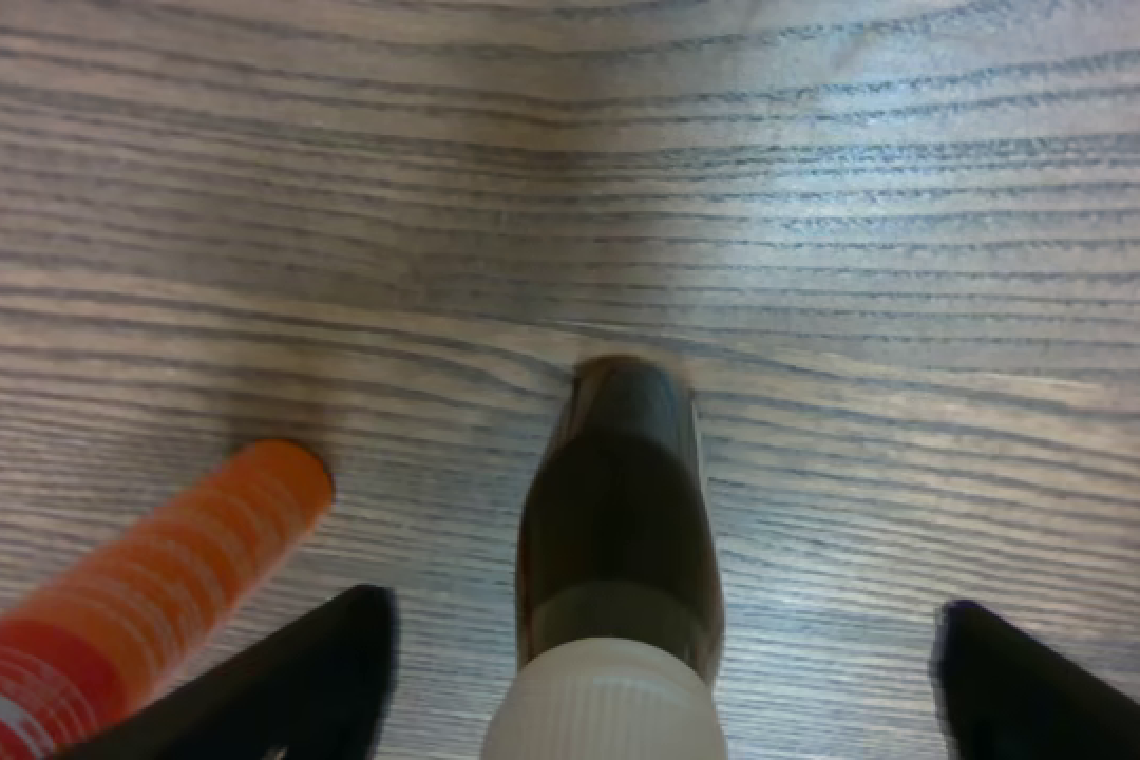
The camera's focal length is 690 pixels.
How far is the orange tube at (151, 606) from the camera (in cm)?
13.1
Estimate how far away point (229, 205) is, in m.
0.158
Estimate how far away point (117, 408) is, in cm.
17.3
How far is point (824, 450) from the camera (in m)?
0.174
